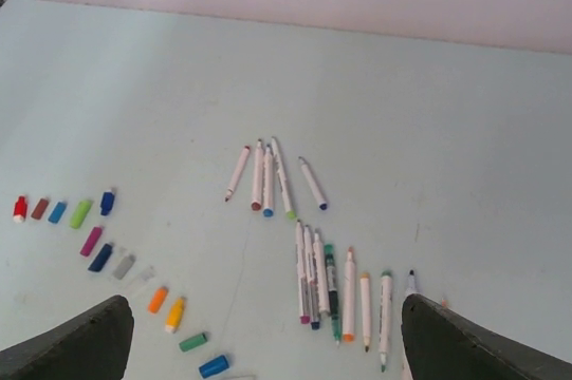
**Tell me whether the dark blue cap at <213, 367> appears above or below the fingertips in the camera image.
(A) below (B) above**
(A) below

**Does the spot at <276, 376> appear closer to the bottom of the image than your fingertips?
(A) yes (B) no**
(A) yes

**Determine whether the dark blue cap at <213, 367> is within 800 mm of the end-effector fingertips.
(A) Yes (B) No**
(A) Yes

